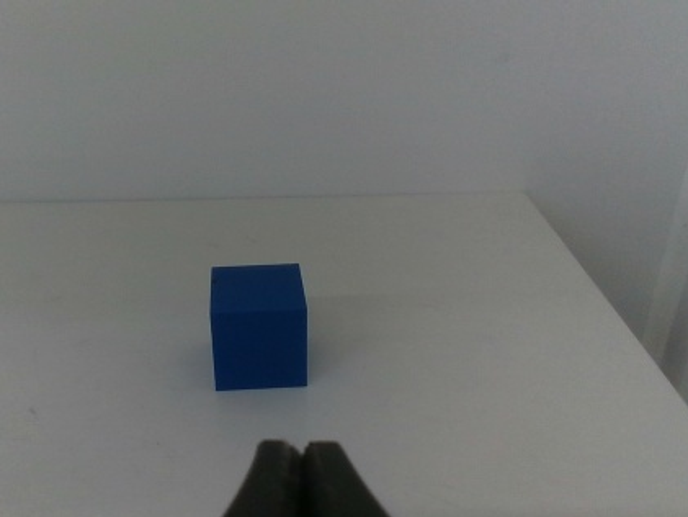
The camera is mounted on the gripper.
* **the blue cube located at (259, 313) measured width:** 4.9 cm
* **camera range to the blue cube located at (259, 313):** 37.8 cm
